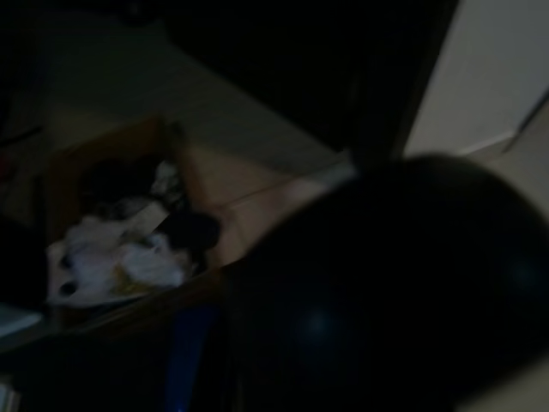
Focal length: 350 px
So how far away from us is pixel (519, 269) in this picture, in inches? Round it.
4 inches
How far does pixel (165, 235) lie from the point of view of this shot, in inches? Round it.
28 inches
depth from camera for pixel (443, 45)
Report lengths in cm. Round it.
50 centimetres
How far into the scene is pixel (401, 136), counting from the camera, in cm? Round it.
67 centimetres
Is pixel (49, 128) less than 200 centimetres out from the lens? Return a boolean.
true
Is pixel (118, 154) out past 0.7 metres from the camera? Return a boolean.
true
